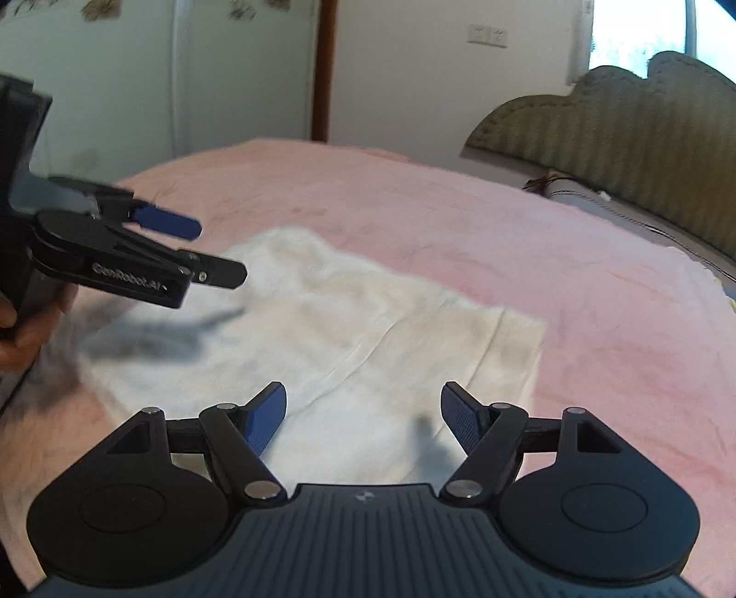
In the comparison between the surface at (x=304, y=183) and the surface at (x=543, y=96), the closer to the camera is the surface at (x=304, y=183).
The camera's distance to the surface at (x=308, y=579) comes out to 1.5 inches.
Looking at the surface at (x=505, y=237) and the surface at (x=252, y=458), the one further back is the surface at (x=505, y=237).
